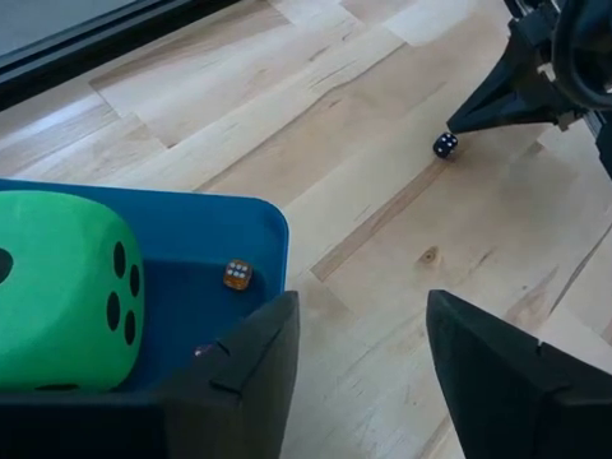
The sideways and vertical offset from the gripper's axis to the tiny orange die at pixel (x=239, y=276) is 6.3 cm to the left and 5.2 cm down.
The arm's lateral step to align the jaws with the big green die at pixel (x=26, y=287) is 12.7 cm to the left.
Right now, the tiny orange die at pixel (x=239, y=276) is 14.8 cm from the gripper tips.
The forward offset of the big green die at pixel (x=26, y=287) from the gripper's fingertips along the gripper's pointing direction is 4.4 cm.
